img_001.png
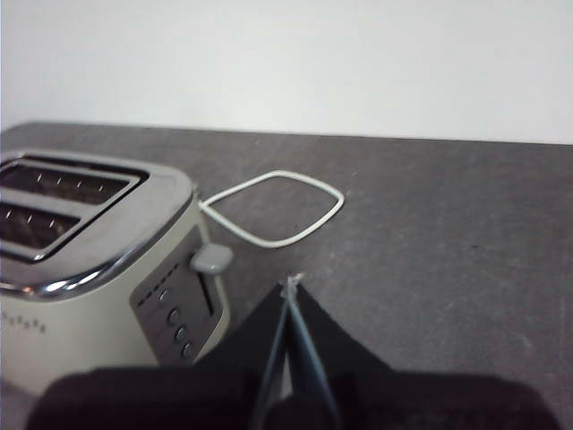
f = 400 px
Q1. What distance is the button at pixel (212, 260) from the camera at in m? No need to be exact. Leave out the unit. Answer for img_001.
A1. 0.31

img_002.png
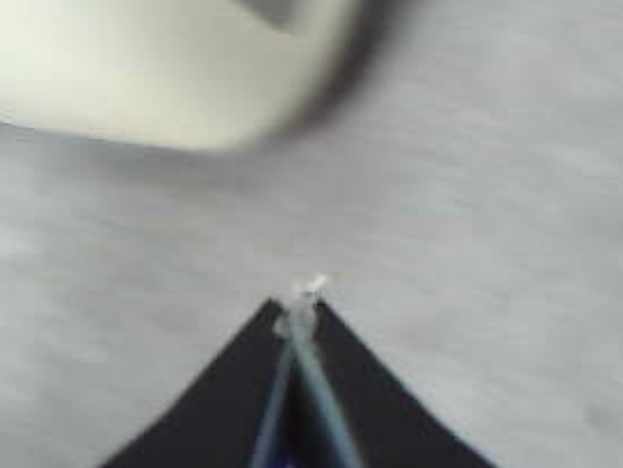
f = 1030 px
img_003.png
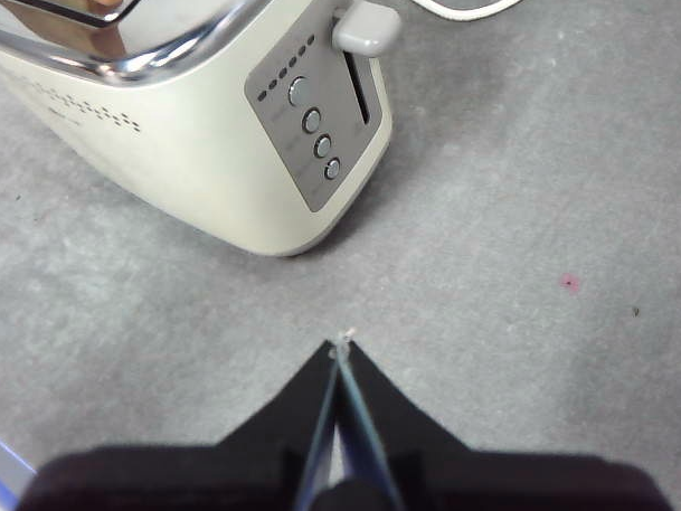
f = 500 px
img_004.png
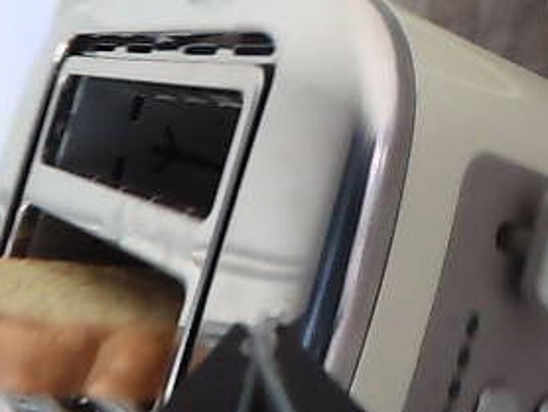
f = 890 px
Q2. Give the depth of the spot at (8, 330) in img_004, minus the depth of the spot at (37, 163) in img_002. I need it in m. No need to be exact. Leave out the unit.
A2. -0.18

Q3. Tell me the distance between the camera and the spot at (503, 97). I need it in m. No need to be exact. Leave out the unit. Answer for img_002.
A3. 0.32

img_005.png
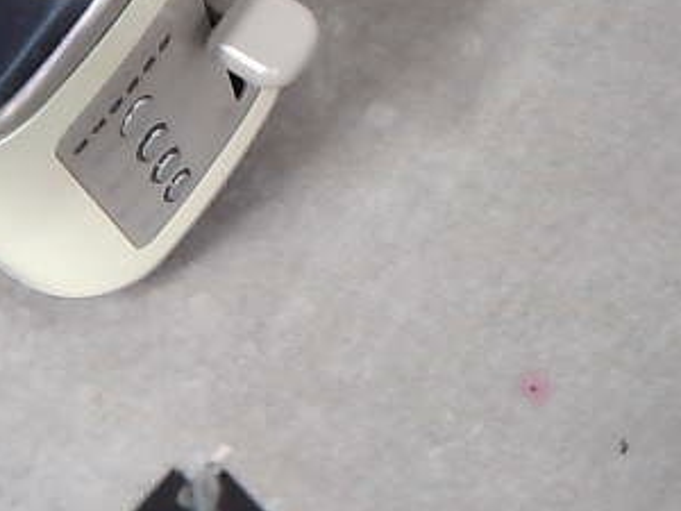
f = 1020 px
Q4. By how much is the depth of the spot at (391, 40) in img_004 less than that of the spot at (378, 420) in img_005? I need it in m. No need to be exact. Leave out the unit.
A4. 0.19

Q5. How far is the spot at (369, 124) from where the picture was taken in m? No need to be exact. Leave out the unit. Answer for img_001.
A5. 0.74

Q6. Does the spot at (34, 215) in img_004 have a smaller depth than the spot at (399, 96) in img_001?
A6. Yes.

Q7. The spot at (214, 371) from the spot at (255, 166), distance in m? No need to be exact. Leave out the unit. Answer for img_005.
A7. 0.09

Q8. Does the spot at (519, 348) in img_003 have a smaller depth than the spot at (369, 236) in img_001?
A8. Yes.

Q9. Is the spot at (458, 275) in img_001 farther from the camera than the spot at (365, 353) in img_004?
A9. Yes.

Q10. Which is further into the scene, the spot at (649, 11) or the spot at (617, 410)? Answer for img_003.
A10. spot at (649, 11)

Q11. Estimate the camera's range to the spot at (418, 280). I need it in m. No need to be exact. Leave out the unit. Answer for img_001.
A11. 0.45

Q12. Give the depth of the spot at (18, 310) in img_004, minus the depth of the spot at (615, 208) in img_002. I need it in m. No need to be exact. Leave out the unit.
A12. -0.05

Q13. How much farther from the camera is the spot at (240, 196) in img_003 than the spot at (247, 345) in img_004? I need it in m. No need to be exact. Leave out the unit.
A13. 0.15

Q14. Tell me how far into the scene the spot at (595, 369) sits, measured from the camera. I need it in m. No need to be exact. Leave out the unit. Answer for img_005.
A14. 0.40

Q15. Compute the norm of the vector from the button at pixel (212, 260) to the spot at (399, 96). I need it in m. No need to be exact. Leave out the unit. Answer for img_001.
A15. 0.51

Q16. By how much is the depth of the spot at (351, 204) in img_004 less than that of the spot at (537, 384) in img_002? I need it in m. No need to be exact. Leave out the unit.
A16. 0.10

